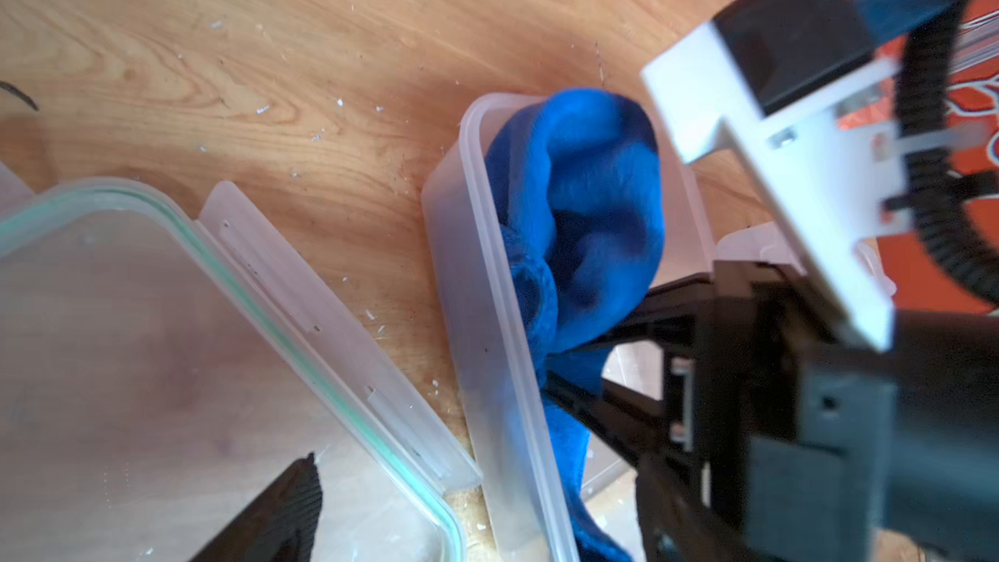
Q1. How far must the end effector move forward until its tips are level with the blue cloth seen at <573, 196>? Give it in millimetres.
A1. 79 mm ahead.

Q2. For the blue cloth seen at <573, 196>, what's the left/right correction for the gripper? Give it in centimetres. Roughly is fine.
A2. 4 cm right or so.

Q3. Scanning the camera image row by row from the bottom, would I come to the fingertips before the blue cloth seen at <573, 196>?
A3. Yes.

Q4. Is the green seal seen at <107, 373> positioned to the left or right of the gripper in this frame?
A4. That's left.

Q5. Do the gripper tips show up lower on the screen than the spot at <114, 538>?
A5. No.

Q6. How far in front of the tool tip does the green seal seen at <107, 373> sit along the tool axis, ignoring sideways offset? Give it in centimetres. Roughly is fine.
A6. 3 cm along the approach axis.

